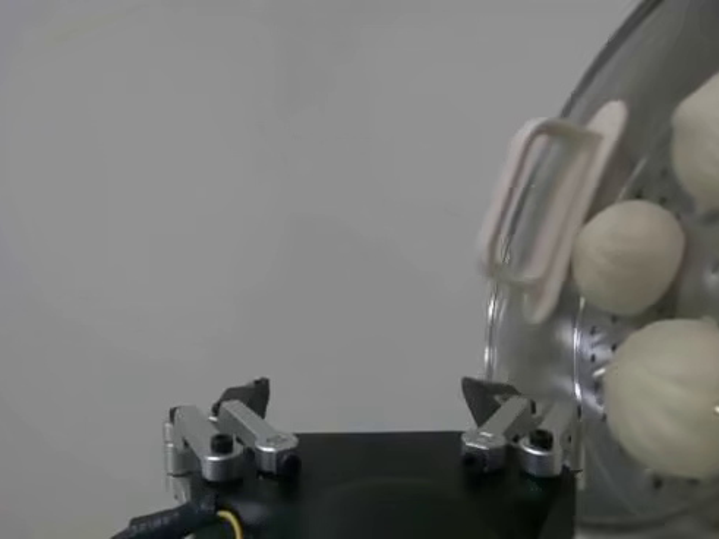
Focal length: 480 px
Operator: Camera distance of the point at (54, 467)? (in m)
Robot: About 0.631 metres.
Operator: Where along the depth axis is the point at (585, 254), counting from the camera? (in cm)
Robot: About 33.2 centimetres.
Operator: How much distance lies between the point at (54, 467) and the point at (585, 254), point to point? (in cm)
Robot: About 70.1 centimetres.
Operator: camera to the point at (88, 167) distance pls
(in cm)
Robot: About 58.4 centimetres.
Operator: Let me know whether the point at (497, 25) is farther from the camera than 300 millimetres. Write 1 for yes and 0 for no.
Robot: 1
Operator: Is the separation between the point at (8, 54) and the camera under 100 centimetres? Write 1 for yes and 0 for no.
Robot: 1
